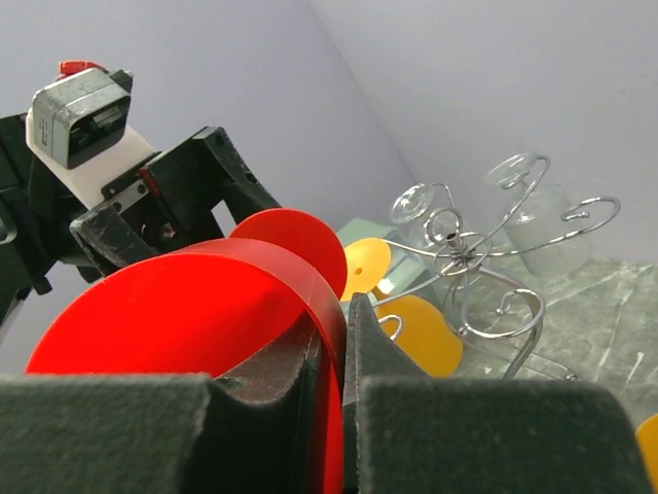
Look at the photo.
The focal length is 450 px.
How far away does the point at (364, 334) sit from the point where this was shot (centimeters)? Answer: 10.1 cm
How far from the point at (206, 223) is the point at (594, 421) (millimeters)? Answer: 299 mm
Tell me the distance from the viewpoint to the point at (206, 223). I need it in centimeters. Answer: 31.0 cm
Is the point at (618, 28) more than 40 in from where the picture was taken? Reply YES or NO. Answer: NO
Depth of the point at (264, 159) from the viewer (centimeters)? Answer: 83.0 cm
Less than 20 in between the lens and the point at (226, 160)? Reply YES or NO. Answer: YES
